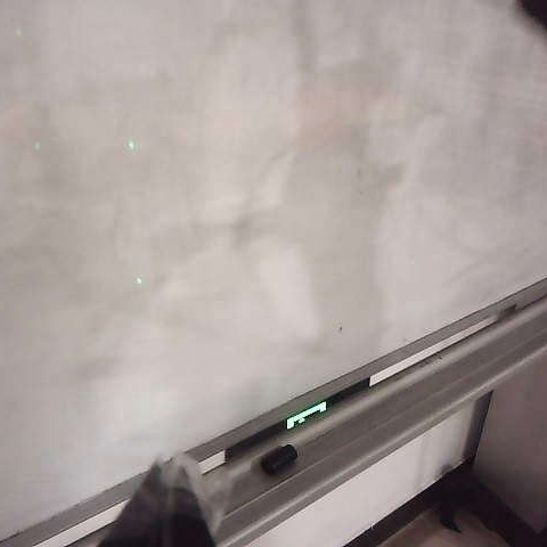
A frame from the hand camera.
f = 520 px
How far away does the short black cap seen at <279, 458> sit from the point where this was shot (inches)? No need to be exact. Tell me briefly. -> Approximately 18 inches.
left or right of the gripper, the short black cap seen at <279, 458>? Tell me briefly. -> Looks like right.
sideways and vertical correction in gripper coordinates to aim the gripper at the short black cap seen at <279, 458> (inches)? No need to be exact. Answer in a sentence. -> Shift 3 inches right and 11 inches down.
